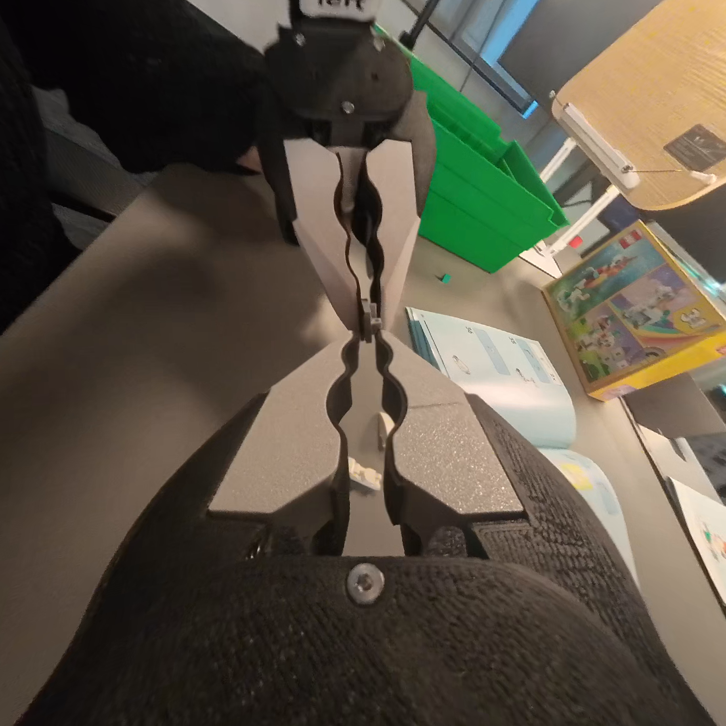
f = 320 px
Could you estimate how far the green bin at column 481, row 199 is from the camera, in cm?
About 34 centimetres from the camera.

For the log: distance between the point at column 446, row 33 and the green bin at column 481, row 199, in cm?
~268 centimetres

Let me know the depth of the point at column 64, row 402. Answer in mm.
136 millimetres from the camera.

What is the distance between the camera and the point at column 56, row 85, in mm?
Approximately 231 millimetres.

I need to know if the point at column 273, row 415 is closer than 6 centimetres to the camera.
no

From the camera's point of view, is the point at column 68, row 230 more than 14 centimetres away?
yes

